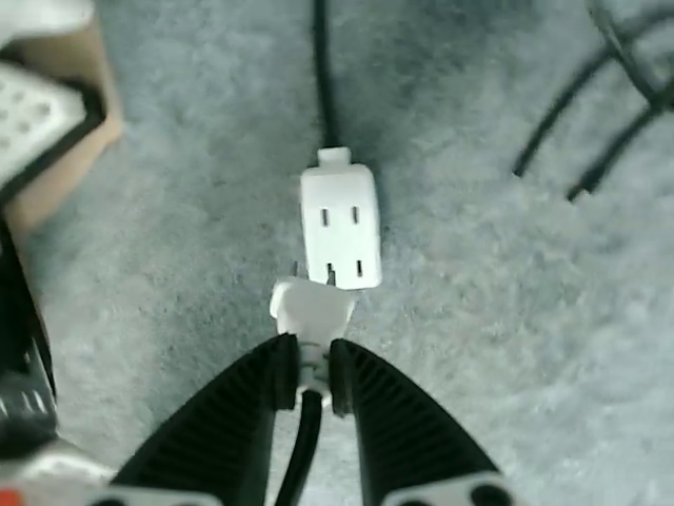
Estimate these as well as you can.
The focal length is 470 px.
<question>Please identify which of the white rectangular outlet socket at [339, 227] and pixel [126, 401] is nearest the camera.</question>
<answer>The white rectangular outlet socket at [339, 227]</answer>
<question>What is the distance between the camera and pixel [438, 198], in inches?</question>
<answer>8.0 in</answer>
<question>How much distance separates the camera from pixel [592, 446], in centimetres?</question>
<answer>25.0 cm</answer>
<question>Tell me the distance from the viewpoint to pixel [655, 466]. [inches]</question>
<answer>10.2 in</answer>
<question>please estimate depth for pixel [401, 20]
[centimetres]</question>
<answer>18.0 cm</answer>
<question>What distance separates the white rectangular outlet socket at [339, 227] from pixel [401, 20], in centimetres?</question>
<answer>8.1 cm</answer>
